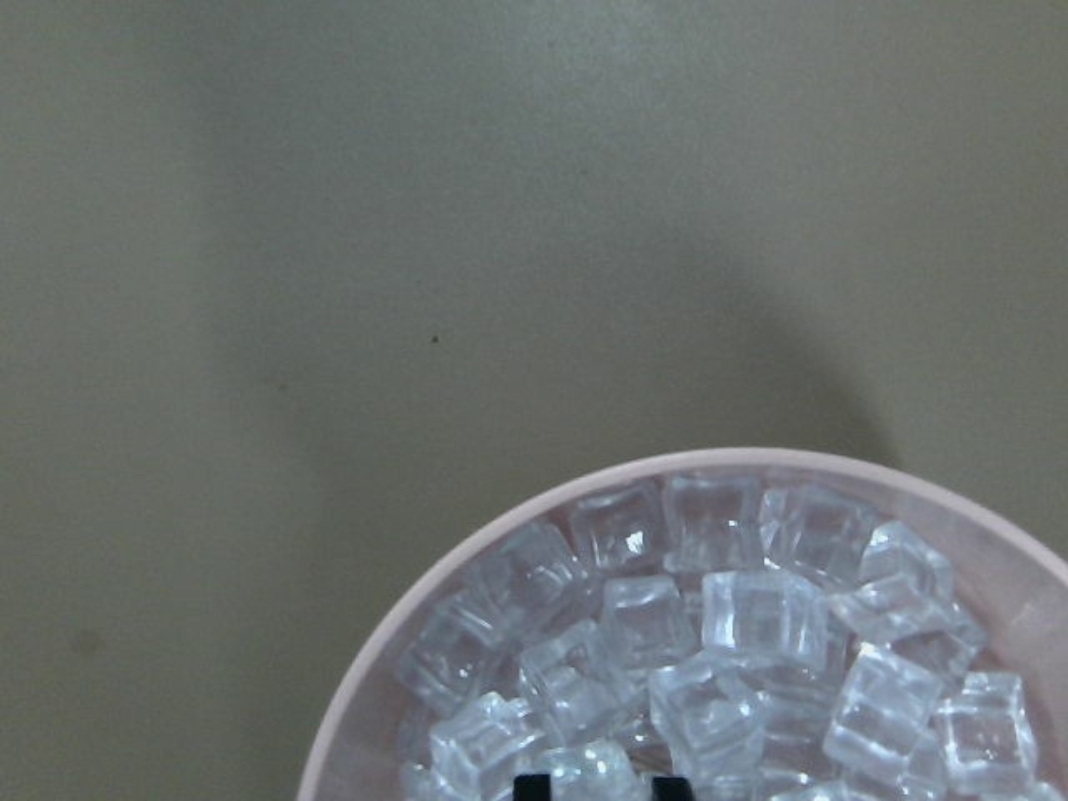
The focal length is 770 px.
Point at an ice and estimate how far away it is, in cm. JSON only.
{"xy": [985, 730], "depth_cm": 19.4}
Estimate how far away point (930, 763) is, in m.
0.194
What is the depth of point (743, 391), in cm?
25.7
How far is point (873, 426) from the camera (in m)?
0.255
